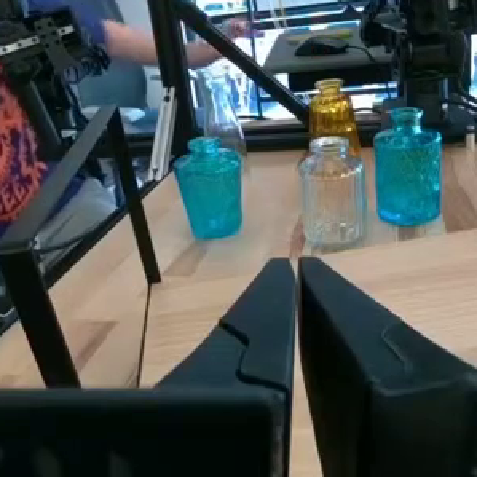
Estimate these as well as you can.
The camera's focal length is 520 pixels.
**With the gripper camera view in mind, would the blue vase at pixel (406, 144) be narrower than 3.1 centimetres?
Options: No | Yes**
No

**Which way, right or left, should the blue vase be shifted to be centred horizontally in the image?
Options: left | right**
left

